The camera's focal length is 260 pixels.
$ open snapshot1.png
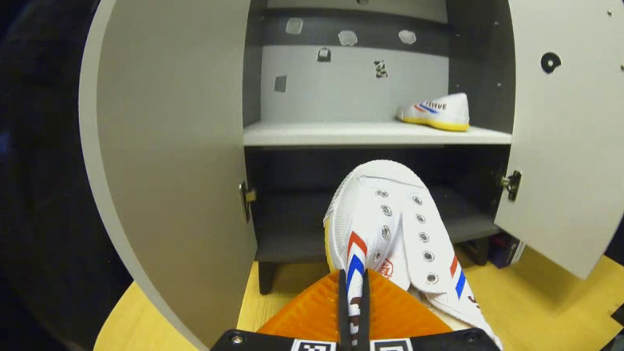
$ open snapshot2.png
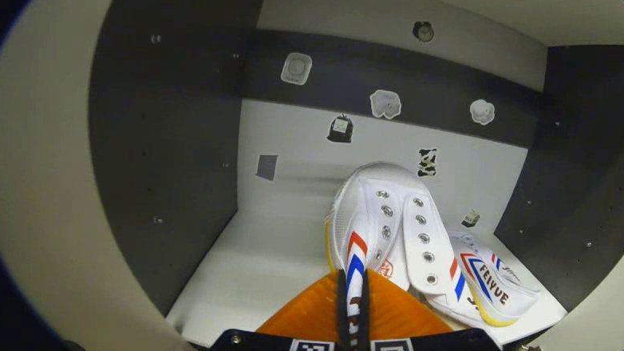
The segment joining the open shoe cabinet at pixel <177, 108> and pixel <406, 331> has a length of 21.4 cm.
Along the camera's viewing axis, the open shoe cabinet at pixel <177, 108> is 17.6 cm out.
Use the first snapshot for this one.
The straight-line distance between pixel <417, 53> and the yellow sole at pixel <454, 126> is 29.4 cm.
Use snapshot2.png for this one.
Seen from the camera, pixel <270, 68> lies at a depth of 30.6 cm.
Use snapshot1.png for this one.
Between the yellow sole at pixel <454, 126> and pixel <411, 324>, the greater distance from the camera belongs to the yellow sole at pixel <454, 126>.
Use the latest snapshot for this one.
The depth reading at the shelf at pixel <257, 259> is 30.0 cm.
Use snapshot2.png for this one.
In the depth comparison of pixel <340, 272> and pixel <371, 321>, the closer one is pixel <371, 321>.
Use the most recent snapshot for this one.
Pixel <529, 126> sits 29.9 cm from the camera.
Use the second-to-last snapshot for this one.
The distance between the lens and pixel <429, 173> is 62.3 cm.
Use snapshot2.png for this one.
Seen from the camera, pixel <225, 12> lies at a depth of 18.6 cm.
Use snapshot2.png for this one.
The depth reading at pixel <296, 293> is 25.1 cm.
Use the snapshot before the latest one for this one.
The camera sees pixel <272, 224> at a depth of 47.5 cm.
